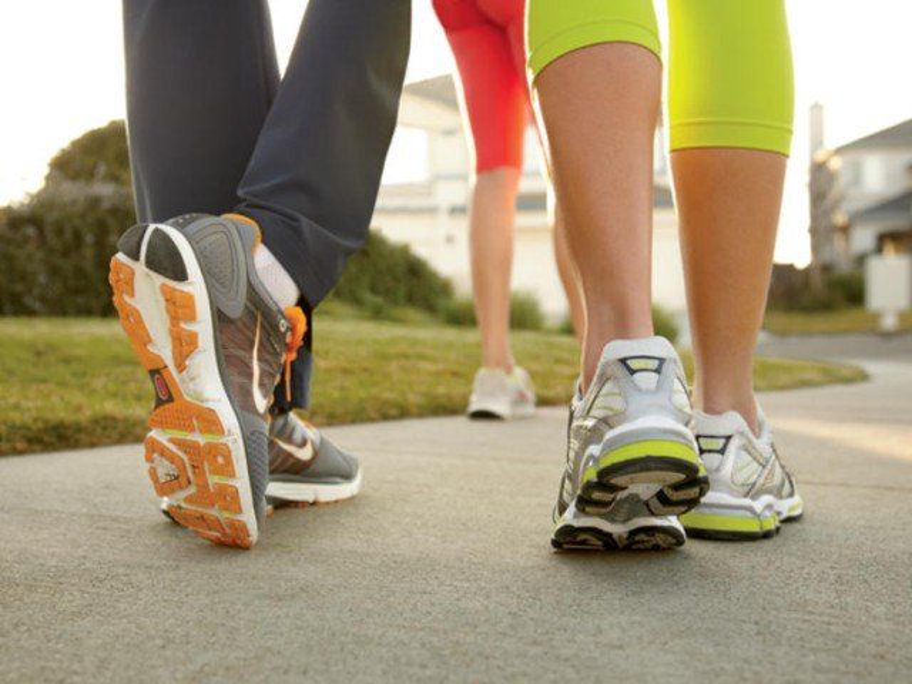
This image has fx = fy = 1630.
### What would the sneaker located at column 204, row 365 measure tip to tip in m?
0.27

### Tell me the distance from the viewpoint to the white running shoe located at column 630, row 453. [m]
1.21

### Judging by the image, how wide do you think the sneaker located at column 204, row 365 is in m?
0.12

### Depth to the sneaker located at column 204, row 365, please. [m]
1.30

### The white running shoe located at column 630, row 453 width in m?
0.11

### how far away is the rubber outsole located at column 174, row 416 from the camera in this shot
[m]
1.30

